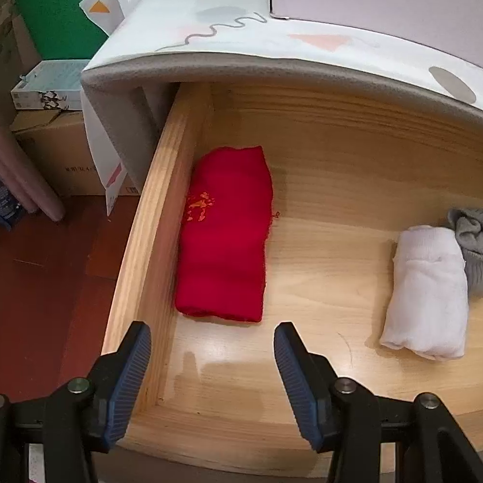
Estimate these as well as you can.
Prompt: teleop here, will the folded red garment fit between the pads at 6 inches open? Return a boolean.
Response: True

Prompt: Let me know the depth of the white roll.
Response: Around 6.3 inches.

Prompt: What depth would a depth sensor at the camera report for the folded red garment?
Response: Around 7.6 inches.

